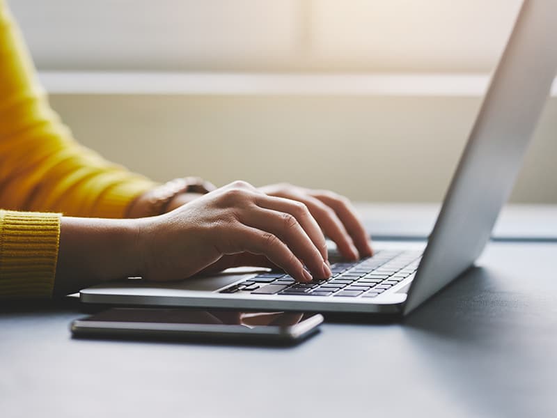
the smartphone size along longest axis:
133 mm
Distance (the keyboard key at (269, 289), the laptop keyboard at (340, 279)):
61 mm
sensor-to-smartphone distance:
595 mm
